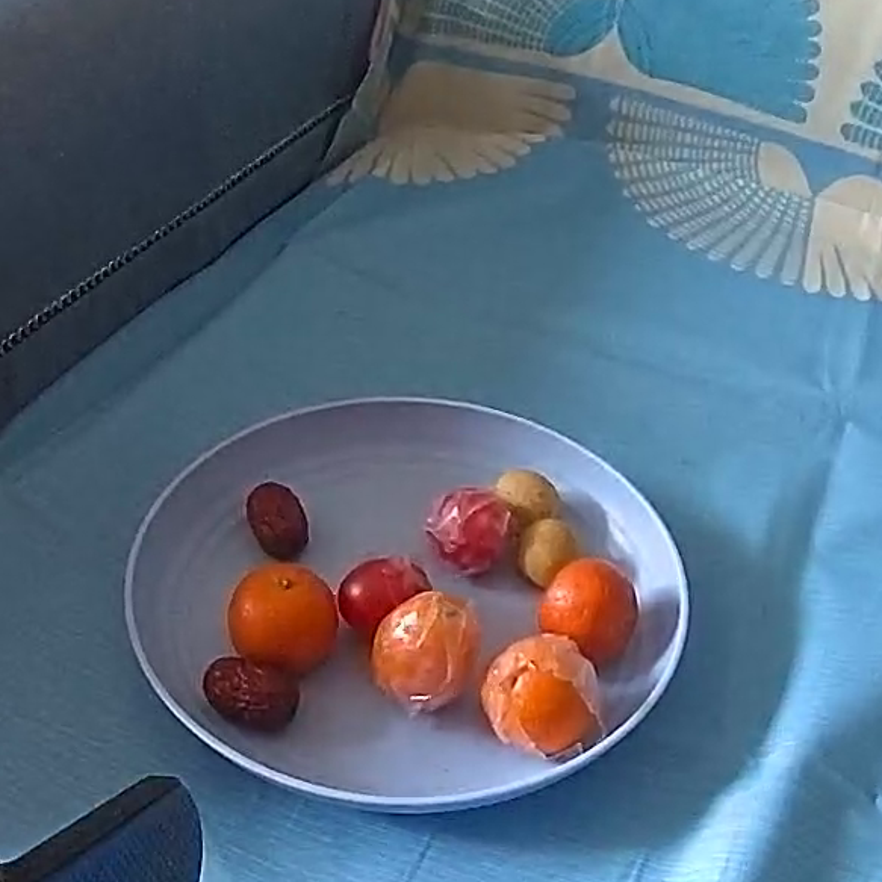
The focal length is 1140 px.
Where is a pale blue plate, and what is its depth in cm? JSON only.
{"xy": [363, 466], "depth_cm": 44.6}
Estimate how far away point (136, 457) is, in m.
0.436
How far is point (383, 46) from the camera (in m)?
0.695
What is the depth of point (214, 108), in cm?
54.8
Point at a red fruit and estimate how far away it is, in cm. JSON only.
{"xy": [371, 589], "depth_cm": 37.8}
